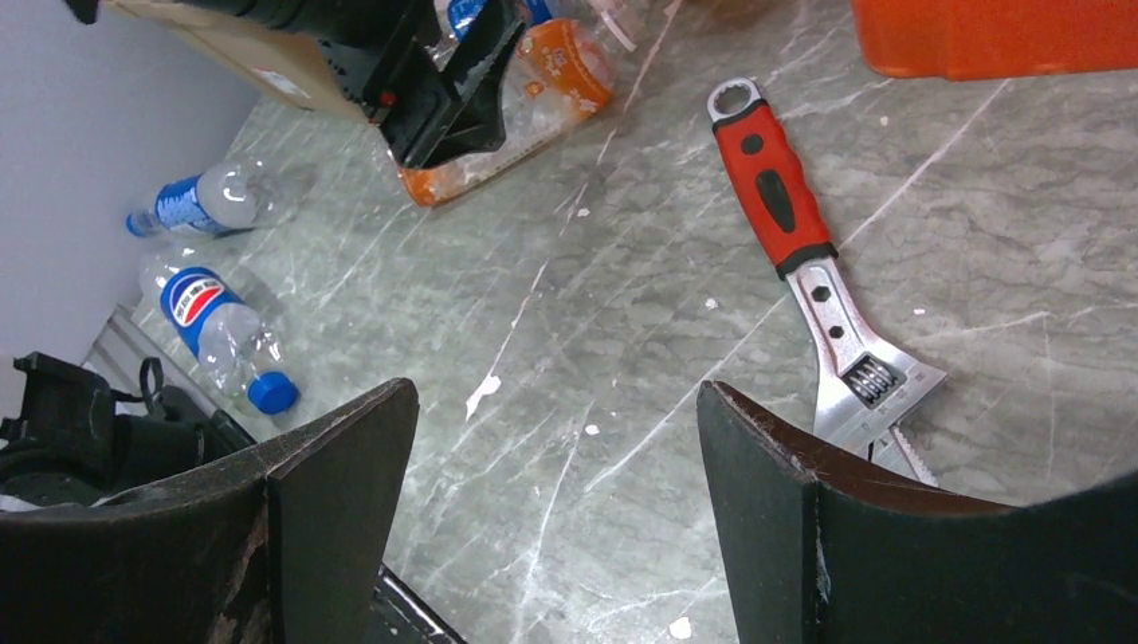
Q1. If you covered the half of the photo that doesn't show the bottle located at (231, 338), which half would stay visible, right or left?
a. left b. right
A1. a.

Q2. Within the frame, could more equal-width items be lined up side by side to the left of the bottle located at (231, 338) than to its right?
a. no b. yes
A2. a.

